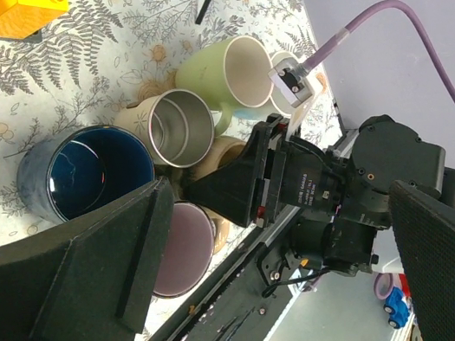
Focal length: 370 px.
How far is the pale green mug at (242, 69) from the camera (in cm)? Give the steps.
Actual size: about 9.4 cm
Endpoints: (201, 97), (268, 53)
Apparent size = sqrt((268 - 201)^2 + (97 - 53)^2) = 80 px
Depth = focal length * actual size / apparent size = 370 * 9.4 / 80 = 43.5 cm
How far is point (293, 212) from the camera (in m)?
0.62
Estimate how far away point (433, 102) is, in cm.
71.6
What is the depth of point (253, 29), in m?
0.58
